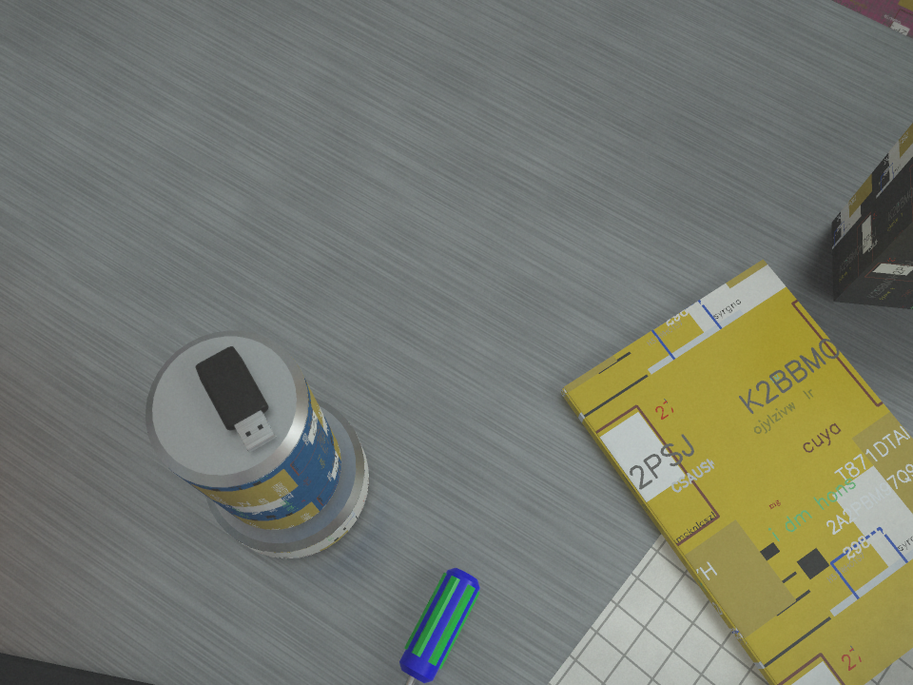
The distance from the camera to the can at pixel (221, 456) is 37.4cm.
The USB stick at pixel (236, 397) lies at roughly 37.5cm from the camera.
Between the screwdriver at pixel (439, 625) and the surface at (257, 397), the distance is 17.8cm.
The vector from the USB stick at pixel (236, 397) to the surface at (703, 340) has a length of 28.6cm.
The z-distance from the camera to the screwdriver at pixel (439, 625) is 48.4cm.
In this image, the depth of the surface at (685, 408) is roughly 53.2cm.
Between the surface at (890, 572) and the surface at (496, 230), the object deeper in the scene is the surface at (496, 230).
